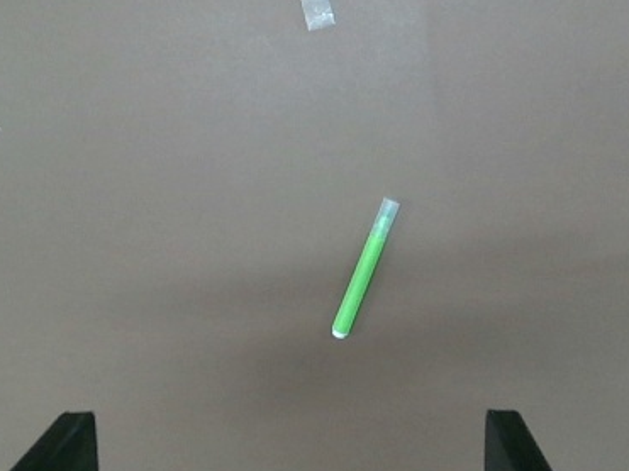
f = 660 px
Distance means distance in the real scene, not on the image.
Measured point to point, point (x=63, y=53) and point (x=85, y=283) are 0.21 metres apart.
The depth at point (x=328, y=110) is 0.57 metres.
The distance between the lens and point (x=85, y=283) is 0.61 metres.
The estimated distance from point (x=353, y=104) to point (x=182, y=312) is 0.24 metres.
